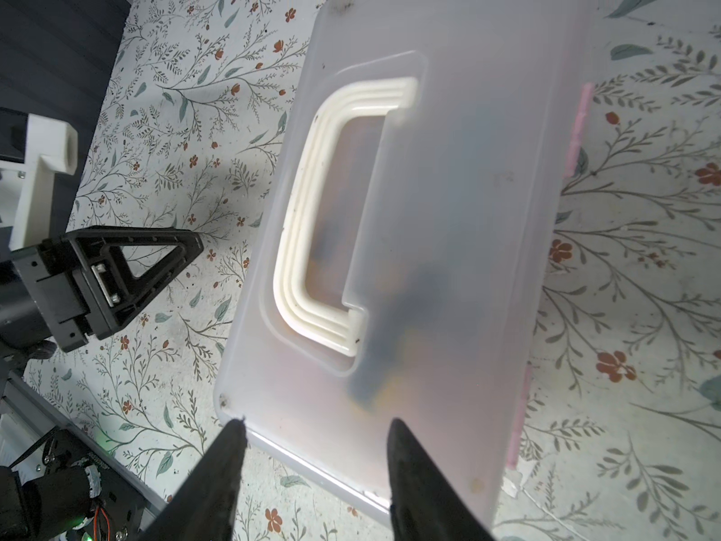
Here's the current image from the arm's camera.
Q1. Which of the two, the white handle at (306, 211) or the spot at (165, 35), is further from the camera?
A1. Of the white handle at (306, 211) and the spot at (165, 35), the camera is farther from the spot at (165, 35).

Q2. the spot at (640, 80) further than 0.099 m from cam
True or false?
A2. True

Q3. What's the camera depth reading for the spot at (396, 522)?
A3. The estimated depth of the spot at (396, 522) from the camera is 0.087 m.

